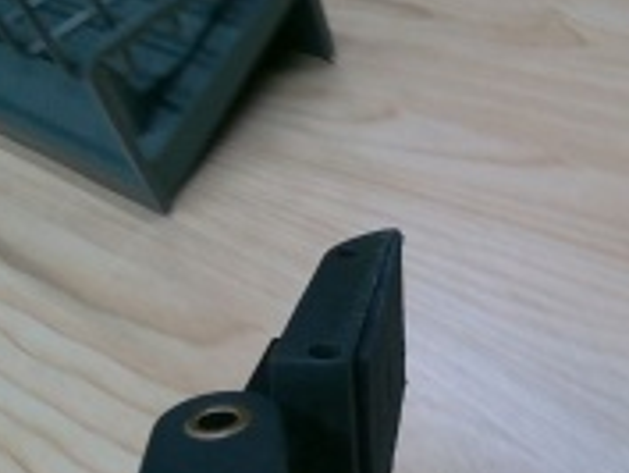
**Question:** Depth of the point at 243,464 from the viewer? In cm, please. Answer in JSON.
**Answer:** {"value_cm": 6.6}

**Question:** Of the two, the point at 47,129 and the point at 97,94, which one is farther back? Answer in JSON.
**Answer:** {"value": "point at 47,129"}

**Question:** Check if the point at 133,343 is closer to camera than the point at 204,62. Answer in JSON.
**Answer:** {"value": true}

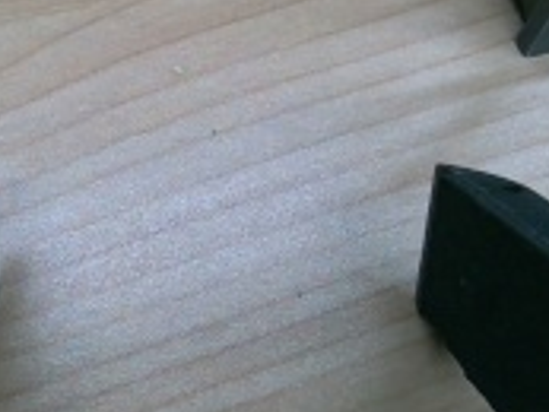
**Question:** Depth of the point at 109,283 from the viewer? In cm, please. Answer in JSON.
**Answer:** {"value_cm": 11.0}

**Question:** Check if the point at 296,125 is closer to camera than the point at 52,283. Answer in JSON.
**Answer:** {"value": false}

